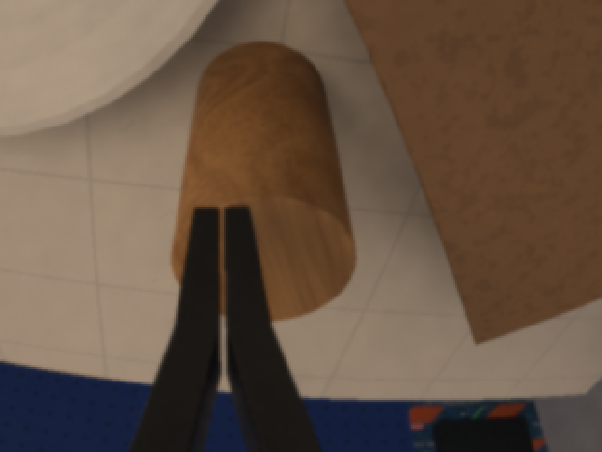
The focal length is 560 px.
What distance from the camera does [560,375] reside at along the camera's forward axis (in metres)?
0.307

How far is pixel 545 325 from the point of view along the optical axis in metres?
0.266

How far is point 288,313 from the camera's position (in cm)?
13.1

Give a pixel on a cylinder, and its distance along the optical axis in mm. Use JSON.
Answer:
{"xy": [273, 172], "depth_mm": 111}

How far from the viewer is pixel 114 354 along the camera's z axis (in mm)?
261

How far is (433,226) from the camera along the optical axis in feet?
0.693

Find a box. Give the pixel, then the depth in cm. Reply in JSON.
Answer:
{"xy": [574, 47], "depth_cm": 10.8}
